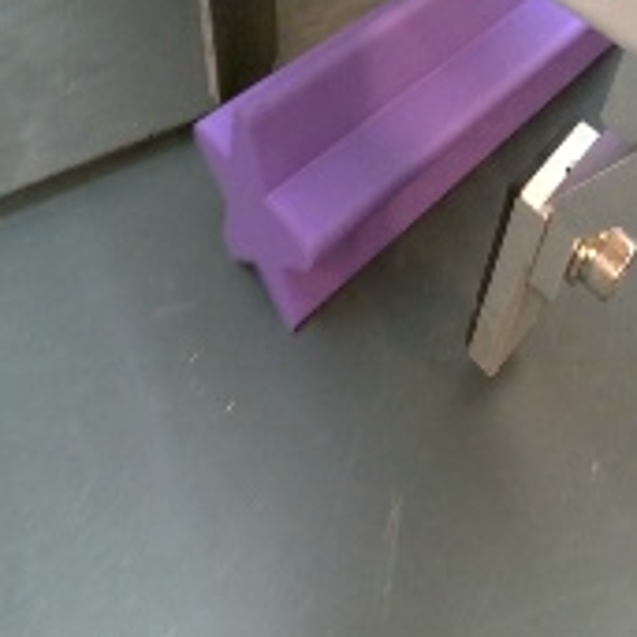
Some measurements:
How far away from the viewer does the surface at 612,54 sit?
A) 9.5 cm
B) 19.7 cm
B
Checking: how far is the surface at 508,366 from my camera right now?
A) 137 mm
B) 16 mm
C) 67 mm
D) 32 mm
A
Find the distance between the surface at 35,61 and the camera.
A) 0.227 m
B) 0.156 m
B
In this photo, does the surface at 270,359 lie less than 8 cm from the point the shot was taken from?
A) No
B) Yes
A
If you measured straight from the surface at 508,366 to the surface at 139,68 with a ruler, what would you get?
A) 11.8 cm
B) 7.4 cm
A
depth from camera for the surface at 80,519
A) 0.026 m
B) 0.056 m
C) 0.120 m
C
